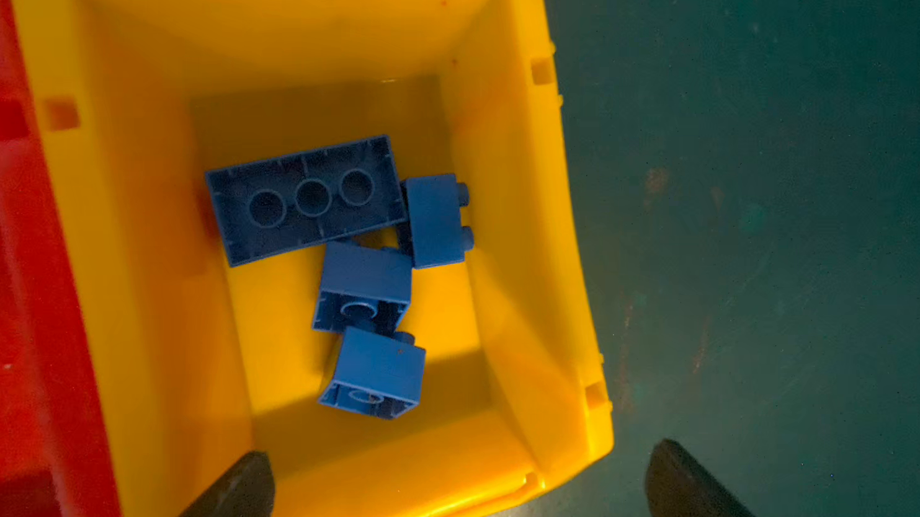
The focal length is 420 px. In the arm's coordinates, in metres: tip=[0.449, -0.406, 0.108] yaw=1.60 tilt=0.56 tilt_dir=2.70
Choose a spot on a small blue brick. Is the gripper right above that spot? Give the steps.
Small blue brick: at (433, 235)
Spot straight below the gripper: (406, 382)
Gap right in the image ≈ 0.010 m
Gap up in the image ≈ 0.048 m
Image right, in the arm's axes = (cos(yaw), sin(yaw)) = (cos(1.60), sin(1.60)) = (-0.029, 1.000)
Image up, in the arm's axes = (-sin(yaw), cos(yaw)) = (-1.000, -0.029)
Move = gap right * image right + gap up * image up = 0.010 * (-0.029, 1.000) + 0.048 * (-1.000, -0.029) = (-0.048, 0.009) m
New position = tip + move = (0.449, -0.406) + (-0.048, 0.009) = (0.401, -0.397) m
Length of the move = sqrt((-0.048)^2 + 0.009^2) = 0.049 m
Lined up (within 0.02 m)? 0.049 >= 0.02, so no
